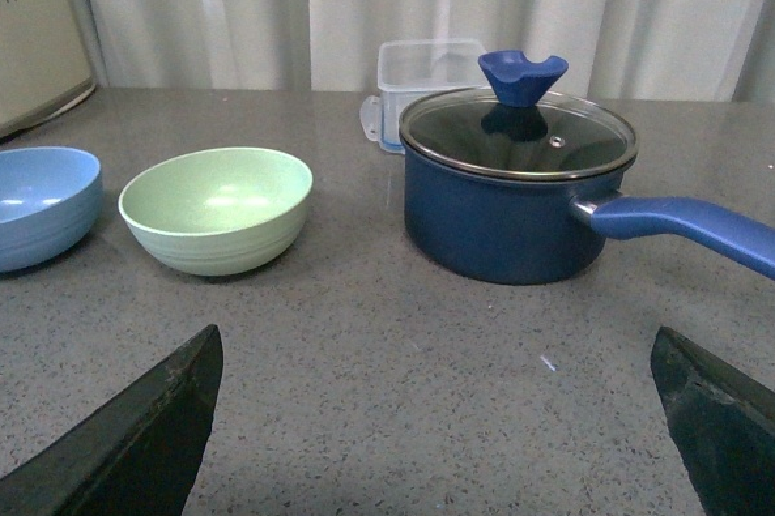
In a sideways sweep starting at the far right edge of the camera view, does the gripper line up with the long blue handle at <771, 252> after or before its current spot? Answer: before
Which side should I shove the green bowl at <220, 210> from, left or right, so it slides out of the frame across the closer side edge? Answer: right
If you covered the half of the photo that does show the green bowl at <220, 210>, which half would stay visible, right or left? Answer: right
